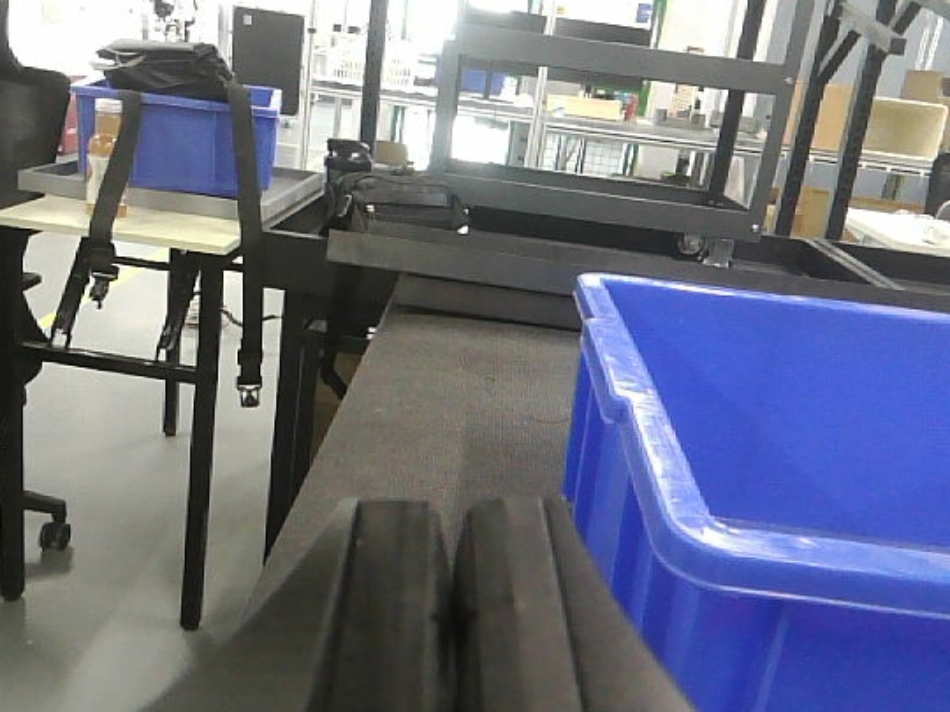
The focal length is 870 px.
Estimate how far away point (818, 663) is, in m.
0.297
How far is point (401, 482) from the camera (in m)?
0.665
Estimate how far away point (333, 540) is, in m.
0.099
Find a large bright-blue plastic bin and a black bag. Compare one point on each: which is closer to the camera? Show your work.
Large bright-blue plastic bin: pixel (796, 464), depth ≈ 59.3 cm
Black bag: pixel (182, 69), depth ≈ 144.9 cm
Compare the depths: 59.3 < 144.9
Closer: large bright-blue plastic bin
